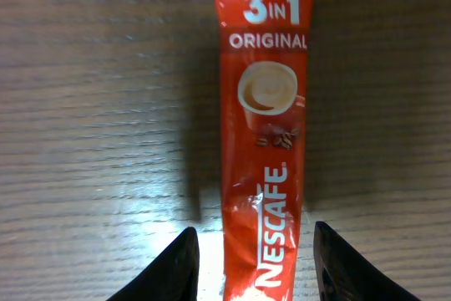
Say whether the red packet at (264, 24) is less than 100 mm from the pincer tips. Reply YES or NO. YES
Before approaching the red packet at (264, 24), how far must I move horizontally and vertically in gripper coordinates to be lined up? right by 4 mm, up by 71 mm
